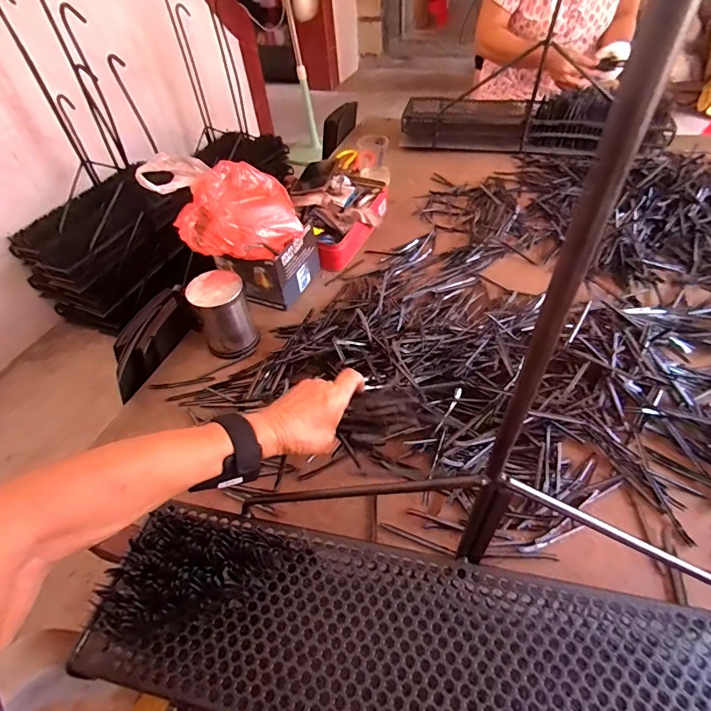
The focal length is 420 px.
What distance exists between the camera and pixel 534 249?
0.79 meters

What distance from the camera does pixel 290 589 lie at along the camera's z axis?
360mm

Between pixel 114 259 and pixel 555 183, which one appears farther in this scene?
pixel 114 259

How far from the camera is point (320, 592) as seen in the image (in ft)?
1.18

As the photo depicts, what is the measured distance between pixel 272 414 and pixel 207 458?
78mm

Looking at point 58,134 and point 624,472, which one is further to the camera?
point 58,134

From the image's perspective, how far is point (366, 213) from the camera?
816mm

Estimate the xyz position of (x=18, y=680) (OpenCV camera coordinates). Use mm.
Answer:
(-272, 262, 341)

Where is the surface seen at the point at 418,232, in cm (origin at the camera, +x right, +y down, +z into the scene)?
(12.8, -25.2, 86.2)

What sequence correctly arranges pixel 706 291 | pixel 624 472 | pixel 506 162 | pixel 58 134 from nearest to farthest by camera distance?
pixel 624 472 → pixel 706 291 → pixel 506 162 → pixel 58 134

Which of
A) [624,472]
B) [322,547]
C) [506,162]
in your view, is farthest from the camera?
[506,162]

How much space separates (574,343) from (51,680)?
669 mm

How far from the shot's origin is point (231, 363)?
0.66m

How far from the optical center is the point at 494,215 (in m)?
0.85

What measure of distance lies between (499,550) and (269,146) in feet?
6.34

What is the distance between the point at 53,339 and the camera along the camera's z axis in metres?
1.49

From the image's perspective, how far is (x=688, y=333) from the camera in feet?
2.08

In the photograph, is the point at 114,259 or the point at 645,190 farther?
the point at 114,259

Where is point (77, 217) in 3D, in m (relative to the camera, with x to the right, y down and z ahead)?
(-0.904, -0.451, 1.374)

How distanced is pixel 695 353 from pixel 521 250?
0.32 meters

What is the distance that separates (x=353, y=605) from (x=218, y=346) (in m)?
0.44

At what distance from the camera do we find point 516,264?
2.526 ft

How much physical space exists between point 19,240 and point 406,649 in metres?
1.61
